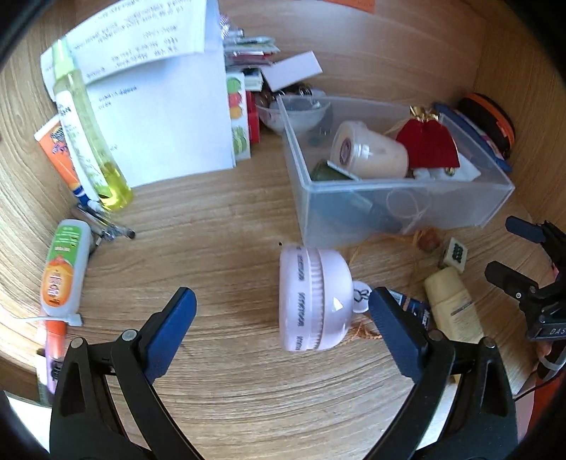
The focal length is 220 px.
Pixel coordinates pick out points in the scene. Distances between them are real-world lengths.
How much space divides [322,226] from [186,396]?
0.526 feet

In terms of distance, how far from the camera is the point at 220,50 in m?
0.141

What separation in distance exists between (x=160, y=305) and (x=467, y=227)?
1.117ft

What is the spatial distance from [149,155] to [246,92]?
0.134 meters

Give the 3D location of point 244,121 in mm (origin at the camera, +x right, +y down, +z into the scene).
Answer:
(-43, -121, 220)

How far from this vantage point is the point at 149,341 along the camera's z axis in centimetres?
6.2

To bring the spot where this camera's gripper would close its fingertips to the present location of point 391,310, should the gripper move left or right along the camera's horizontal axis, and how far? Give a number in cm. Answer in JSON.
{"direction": "right", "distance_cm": 4.8}

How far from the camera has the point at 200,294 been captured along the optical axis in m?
0.156

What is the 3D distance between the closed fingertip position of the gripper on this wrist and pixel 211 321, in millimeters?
63

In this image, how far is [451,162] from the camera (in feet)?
0.577

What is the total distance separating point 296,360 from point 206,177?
21.1cm

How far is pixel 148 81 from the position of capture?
0.481 feet

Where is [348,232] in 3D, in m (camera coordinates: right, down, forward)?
(0.053, 0.002, 0.171)

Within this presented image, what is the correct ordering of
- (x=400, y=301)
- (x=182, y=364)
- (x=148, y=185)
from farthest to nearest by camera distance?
1. (x=148, y=185)
2. (x=400, y=301)
3. (x=182, y=364)

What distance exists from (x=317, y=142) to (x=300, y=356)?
0.255m

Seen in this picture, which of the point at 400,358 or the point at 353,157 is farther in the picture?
the point at 353,157

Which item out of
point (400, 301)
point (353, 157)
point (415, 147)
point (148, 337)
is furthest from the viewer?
point (415, 147)

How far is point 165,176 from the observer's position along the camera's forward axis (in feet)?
0.778

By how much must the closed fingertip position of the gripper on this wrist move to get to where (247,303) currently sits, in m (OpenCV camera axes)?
(-0.026, 0.020, 0.023)

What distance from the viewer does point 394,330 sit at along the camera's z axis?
0.251ft

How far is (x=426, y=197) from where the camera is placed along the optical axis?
0.141 m

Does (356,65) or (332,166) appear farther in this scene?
(356,65)

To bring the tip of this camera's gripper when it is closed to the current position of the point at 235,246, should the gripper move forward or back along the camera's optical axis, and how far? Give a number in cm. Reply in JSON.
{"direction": "forward", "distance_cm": 5.3}

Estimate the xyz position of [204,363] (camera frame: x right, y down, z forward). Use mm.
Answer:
(-55, 93, 124)

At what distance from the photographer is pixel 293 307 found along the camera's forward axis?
9.4cm

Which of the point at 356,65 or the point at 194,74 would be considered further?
the point at 356,65

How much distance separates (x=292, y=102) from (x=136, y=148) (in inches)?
7.48
